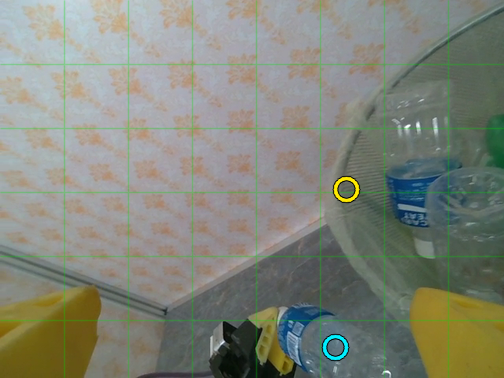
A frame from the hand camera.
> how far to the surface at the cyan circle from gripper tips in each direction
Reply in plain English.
For the jaws to reach the surface at the cyan circle, they need to travel 7cm to the right, 19cm down and 12cm forward.
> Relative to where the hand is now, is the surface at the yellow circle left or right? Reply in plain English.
The surface at the yellow circle lies to the gripper's right.
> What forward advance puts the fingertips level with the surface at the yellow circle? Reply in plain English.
In the pointing direction, the distance still to close between the jaws and the surface at the yellow circle is 17cm.
